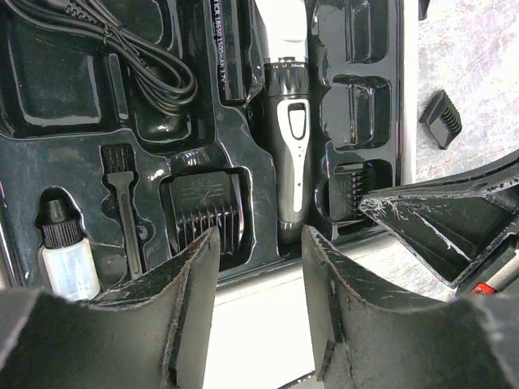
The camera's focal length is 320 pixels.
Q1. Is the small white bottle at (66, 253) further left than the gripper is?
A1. Yes.

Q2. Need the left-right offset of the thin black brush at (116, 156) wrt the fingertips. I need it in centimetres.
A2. From here, 7.2 cm to the left.

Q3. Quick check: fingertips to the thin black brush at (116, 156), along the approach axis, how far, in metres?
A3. Something like 0.035 m.

